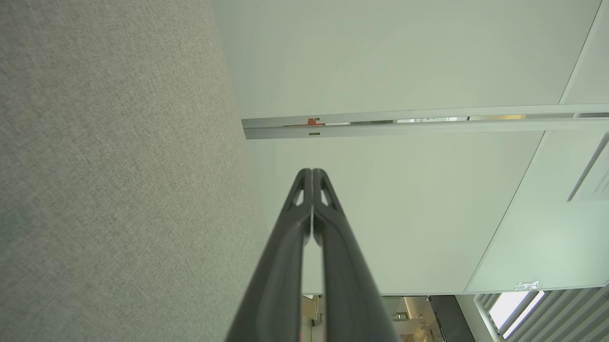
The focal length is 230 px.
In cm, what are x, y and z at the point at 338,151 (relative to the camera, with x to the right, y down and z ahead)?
(11.2, -3.7, 79.5)

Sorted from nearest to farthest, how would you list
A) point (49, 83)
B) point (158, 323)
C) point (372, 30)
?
point (49, 83), point (158, 323), point (372, 30)

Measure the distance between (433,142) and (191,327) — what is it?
0.79 m

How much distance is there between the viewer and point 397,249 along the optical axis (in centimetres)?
105.1

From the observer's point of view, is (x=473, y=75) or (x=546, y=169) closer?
(x=473, y=75)

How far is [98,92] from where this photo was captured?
0.15 metres

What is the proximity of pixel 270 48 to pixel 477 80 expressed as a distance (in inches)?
23.36

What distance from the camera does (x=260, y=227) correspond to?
1.594 feet

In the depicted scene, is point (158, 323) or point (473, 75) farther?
point (473, 75)

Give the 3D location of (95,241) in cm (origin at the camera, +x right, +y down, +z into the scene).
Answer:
(-13.6, 5.1, 14.2)

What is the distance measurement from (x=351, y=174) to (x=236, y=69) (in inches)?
20.21

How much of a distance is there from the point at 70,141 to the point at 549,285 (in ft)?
6.31

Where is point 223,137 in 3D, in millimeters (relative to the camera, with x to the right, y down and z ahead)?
(-116, -34, 328)

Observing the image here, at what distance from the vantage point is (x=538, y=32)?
57.3 centimetres

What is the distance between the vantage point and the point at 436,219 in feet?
3.10

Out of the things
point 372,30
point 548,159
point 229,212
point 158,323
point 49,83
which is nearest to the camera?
point 49,83

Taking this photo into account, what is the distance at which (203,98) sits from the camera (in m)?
0.28

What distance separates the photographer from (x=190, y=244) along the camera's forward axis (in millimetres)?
237

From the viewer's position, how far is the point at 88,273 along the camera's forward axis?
137 mm

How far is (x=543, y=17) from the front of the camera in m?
0.55

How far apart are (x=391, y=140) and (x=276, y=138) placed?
1.257ft

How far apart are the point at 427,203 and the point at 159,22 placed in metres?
0.97

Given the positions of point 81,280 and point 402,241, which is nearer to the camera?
point 81,280
